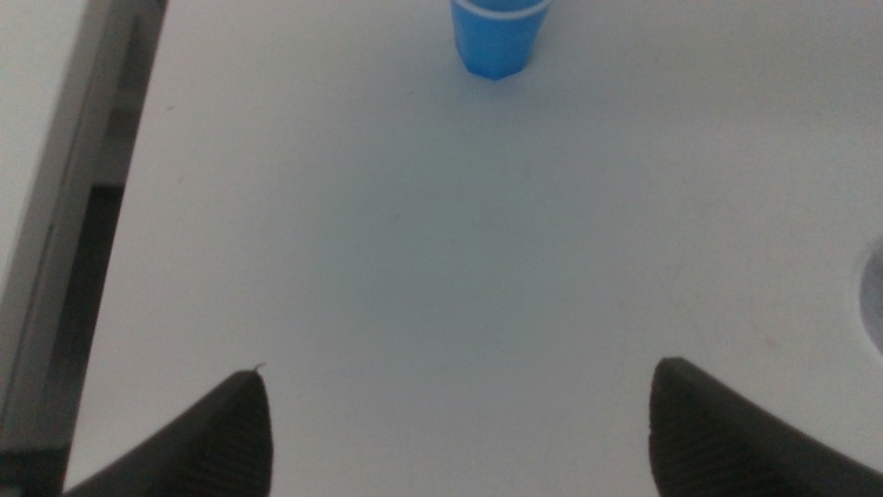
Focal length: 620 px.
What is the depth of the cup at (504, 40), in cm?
36.9
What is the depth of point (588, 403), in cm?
34.2
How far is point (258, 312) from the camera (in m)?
0.361
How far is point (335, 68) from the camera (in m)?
0.412
